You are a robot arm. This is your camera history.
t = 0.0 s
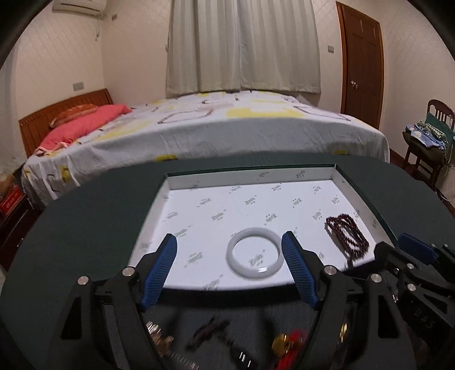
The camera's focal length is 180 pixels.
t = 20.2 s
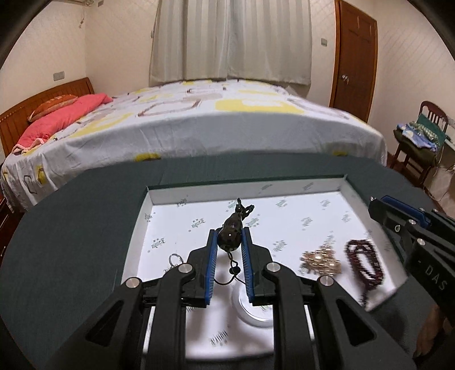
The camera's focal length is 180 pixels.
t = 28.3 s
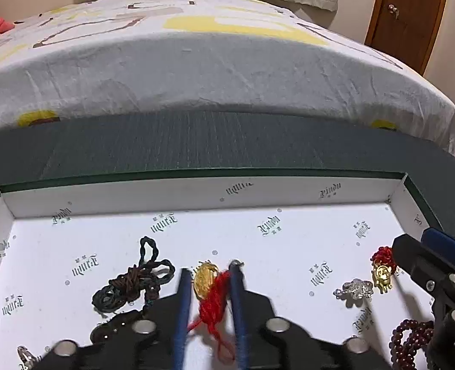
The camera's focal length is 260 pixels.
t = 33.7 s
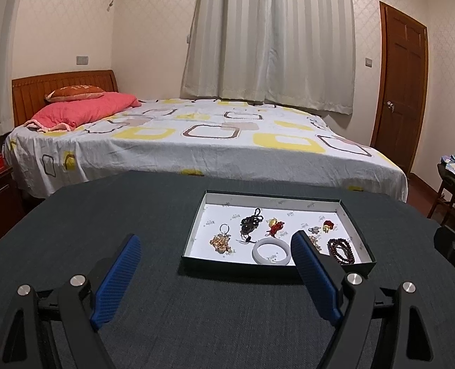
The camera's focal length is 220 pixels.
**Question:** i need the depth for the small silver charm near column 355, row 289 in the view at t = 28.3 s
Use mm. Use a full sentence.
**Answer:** In camera coordinates, the small silver charm near column 355, row 289 in the view at t = 28.3 s has a depth of 146 millimetres.

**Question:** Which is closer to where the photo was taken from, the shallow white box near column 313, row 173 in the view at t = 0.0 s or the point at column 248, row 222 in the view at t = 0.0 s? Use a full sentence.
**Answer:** Depth-wise, of the shallow white box near column 313, row 173 in the view at t = 0.0 s and the point at column 248, row 222 in the view at t = 0.0 s, the nearer is the point at column 248, row 222 in the view at t = 0.0 s.

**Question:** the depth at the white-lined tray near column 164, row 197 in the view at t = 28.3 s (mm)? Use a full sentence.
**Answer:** The camera sees the white-lined tray near column 164, row 197 in the view at t = 28.3 s at a depth of 167 millimetres.

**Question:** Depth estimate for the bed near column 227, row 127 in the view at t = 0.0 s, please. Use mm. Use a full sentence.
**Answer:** Measured from the camera, the bed near column 227, row 127 in the view at t = 0.0 s is 477 millimetres away.

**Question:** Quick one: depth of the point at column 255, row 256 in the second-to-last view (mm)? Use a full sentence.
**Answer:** The distance from the camera to the point at column 255, row 256 in the second-to-last view is 158 millimetres.

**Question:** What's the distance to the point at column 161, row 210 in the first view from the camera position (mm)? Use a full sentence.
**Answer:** The estimated depth of the point at column 161, row 210 in the first view from the camera is 268 millimetres.

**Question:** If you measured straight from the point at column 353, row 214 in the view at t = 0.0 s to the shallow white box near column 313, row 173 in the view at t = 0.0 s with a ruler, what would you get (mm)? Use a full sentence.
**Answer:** Between the point at column 353, row 214 in the view at t = 0.0 s and the shallow white box near column 313, row 173 in the view at t = 0.0 s, the distance is 111 millimetres.

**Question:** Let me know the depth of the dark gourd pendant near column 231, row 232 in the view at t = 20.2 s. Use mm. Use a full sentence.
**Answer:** The distance from the camera to the dark gourd pendant near column 231, row 232 in the view at t = 20.2 s is 119 millimetres.

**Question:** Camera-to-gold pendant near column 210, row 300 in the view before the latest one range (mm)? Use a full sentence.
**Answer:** Seen from the camera, the gold pendant near column 210, row 300 in the view before the latest one lies at a depth of 129 millimetres.

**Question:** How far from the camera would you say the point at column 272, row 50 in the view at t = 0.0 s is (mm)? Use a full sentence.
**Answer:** The range from the camera to the point at column 272, row 50 in the view at t = 0.0 s is 1278 millimetres.

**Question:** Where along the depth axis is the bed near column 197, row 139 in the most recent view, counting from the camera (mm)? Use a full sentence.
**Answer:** Seen from the camera, the bed near column 197, row 139 in the most recent view lies at a depth of 744 millimetres.

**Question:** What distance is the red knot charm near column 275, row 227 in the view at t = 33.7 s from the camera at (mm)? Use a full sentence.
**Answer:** The red knot charm near column 275, row 227 in the view at t = 33.7 s sits 420 millimetres from the camera.

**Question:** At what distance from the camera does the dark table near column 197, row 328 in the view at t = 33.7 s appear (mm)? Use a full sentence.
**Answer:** The range from the camera to the dark table near column 197, row 328 in the view at t = 33.7 s is 228 millimetres.

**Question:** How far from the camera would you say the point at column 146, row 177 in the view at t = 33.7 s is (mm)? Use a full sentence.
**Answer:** Seen from the camera, the point at column 146, row 177 in the view at t = 33.7 s lies at a depth of 628 millimetres.

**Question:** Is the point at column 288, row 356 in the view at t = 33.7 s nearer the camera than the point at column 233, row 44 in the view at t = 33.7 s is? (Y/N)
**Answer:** Y

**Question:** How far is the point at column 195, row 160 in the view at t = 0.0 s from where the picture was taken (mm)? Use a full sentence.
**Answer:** The point at column 195, row 160 in the view at t = 0.0 s appears at a camera distance of 472 millimetres.

